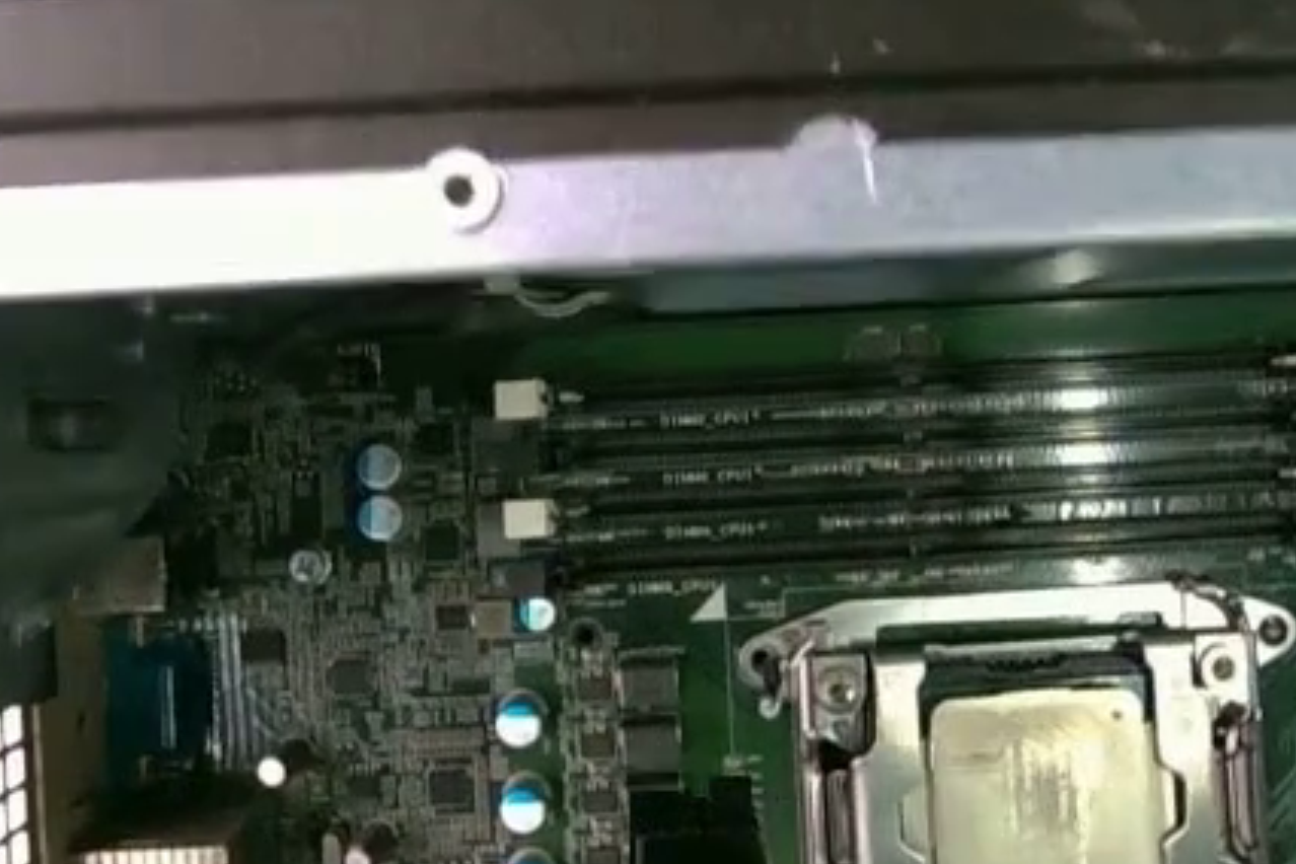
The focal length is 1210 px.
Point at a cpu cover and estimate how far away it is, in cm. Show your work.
Location: (862, 759)
Edges: (800, 815), (1261, 783)
Size in pixels = √((1261 - 800)² + (815 - 783)²) = 462 px
True size ≈ 8.3 cm
Depth = focal length · true size / size in pixels = 1210 · 8.3 / 462 = 21.7 cm
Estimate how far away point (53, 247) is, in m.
0.073
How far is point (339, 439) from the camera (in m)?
0.221
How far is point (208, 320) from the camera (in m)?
0.175
